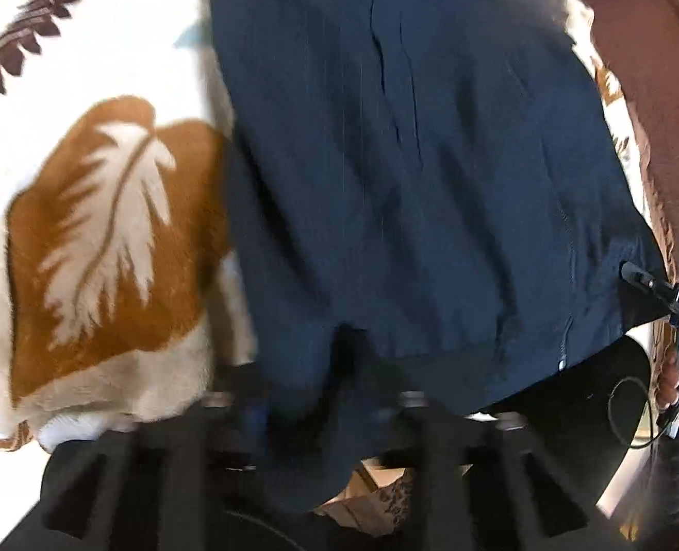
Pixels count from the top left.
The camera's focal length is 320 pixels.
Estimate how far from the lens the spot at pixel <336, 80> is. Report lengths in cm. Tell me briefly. The camera is 12.3 cm from the spot at pixel <336, 80>.
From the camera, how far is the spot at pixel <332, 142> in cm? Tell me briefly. Roughly 12.2 cm.
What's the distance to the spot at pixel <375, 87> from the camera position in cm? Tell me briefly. About 12.9 cm.
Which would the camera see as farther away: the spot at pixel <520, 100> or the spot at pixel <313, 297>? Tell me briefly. The spot at pixel <520, 100>, by depth.
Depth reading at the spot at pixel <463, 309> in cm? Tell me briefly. 13.6 cm, roughly.
